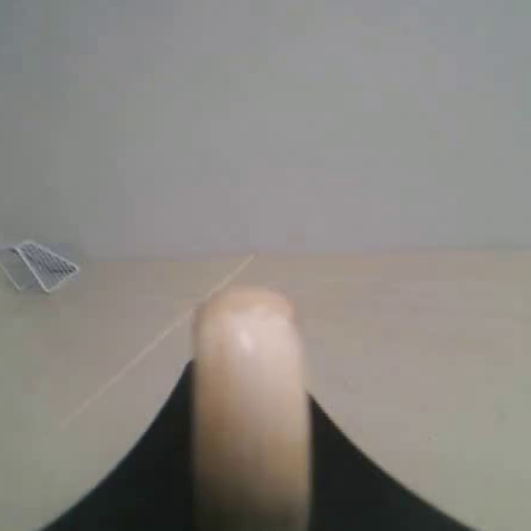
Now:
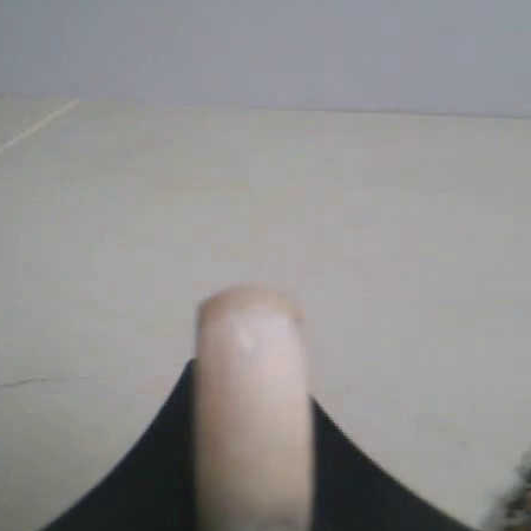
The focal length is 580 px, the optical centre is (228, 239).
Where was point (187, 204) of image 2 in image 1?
[391, 361]
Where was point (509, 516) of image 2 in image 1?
out of view
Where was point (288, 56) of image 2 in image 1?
[464, 208]
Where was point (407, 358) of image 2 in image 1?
out of view
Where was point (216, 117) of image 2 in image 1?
[397, 269]
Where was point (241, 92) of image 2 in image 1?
[417, 243]
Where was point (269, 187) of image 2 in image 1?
[473, 339]
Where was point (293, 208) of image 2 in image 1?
[506, 361]
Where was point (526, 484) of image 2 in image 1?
out of view
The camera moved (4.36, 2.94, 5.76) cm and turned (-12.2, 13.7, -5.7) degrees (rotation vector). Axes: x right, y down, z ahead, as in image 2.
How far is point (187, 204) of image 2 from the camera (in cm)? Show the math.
In image 1: (391, 361)
Lens distortion: small
Corrected for the turn = (391, 361) rotated by (12.2, -13.7, 5.7) degrees = (240, 241)
Disparity in x = 240 − 187 = 53 px
Pixels from centre = 240 − 228 = 12 px
Depth = (focal length × move right − pixels from centre × move ahead) / disparity = (580 × 4.36 − 12 × 5.76) / 53 = (2528.8 − 69.12) / 53 = 2459.68 / 53 = 46.4 cm
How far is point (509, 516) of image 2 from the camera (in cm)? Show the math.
In image 1: out of view, so can't triangulate
Estimated depth ≈ 22.2 cm
